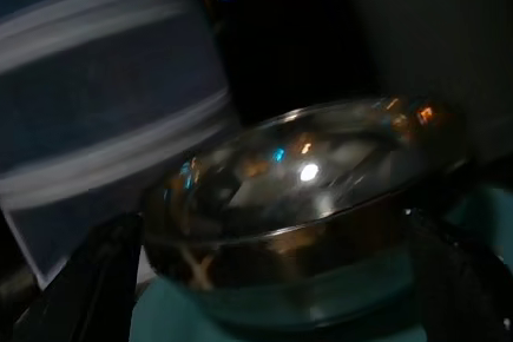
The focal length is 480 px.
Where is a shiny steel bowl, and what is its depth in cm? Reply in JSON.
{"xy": [256, 245], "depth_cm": 17.7}
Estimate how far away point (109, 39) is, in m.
0.37
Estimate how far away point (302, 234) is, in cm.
17.1
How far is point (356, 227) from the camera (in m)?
0.17
